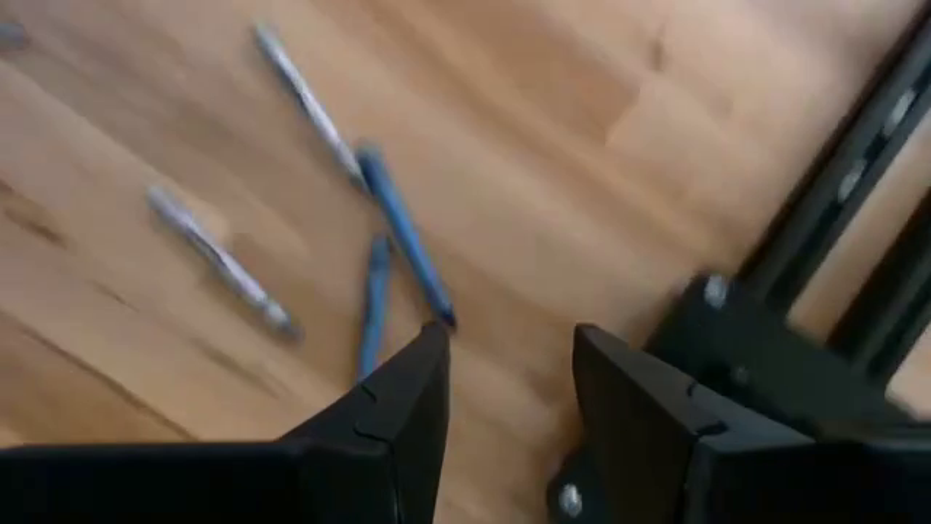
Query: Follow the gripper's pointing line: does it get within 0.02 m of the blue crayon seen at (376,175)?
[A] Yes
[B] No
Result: B
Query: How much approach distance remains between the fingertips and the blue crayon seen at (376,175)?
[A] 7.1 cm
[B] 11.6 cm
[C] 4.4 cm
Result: B
